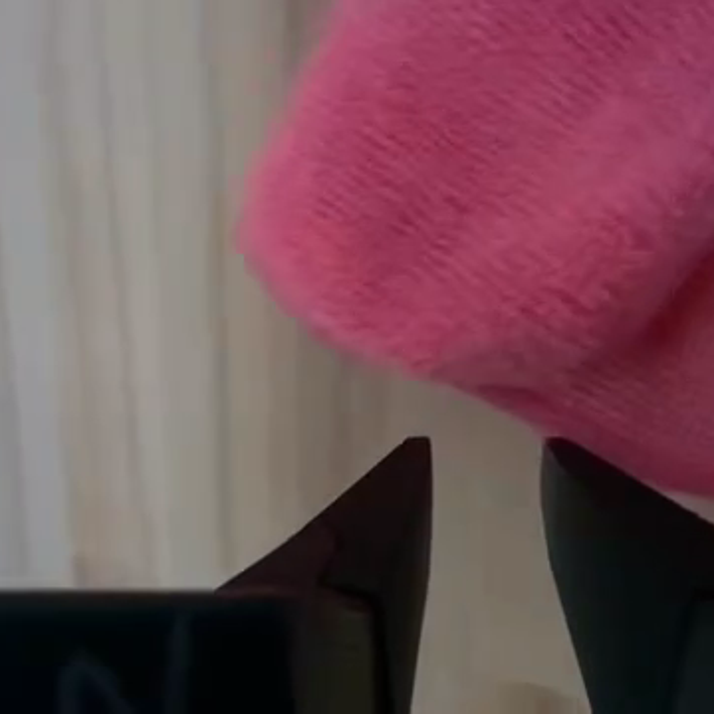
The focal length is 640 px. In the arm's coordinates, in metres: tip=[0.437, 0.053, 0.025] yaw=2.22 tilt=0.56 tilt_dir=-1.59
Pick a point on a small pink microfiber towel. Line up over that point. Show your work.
Small pink microfiber towel: pixel (590, 191)
Where the gripper would land: (549, 451)
Gap right in the picture ≈ 0.015 m
Gap up in the picture ≈ 0.048 m
Picture right, in the arm's axes = (cos(yaw), sin(yaw)) = (cos(2.22), sin(2.22)) = (-0.605, 0.797)
Picture up, in the arm's axes = (-sin(yaw), cos(yaw)) = (-0.797, -0.605)
Move = gap right × picture right + gap up × picture up = 0.015 × (-0.605, 0.797) + 0.048 × (-0.797, -0.605) = (-0.047, -0.017) m
Target = tip + move = (0.437, 0.053) + (-0.047, -0.017) = (0.390, 0.036) m
Distance to move = √((-0.047)² + (-0.017)²) = 0.050 m
Lined up before moving (within 0.02 m)? 0.050 ≥ 0.02, so no
